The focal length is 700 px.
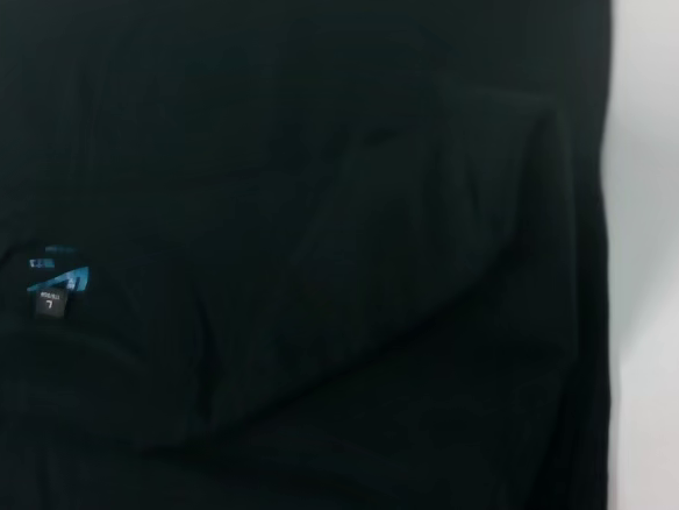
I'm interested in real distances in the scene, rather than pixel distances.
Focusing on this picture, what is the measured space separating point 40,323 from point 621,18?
11.45 inches

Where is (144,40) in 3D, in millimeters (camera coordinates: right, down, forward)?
(-107, -118, 394)

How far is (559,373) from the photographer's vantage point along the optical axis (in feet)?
0.778

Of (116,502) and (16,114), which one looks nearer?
(116,502)

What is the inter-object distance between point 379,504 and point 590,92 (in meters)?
0.172

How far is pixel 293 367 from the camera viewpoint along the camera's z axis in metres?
0.278

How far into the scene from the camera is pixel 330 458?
257 mm

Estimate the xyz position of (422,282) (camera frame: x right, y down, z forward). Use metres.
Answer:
(0.032, 0.010, 0.267)

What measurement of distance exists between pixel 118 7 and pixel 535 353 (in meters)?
0.315

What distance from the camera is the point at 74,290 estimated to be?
34.3cm

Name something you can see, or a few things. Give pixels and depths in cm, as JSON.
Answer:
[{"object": "blue label", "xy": [66, 277], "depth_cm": 34.8}, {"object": "black shirt", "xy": [288, 264], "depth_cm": 29.7}]

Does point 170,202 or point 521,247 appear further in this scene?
point 170,202

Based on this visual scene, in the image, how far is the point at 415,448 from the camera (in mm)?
246

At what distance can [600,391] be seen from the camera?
0.229 meters

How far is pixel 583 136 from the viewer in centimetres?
26.6

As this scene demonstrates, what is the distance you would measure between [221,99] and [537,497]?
0.234 meters

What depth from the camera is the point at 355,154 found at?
11.99 inches

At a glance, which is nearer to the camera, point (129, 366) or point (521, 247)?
point (521, 247)
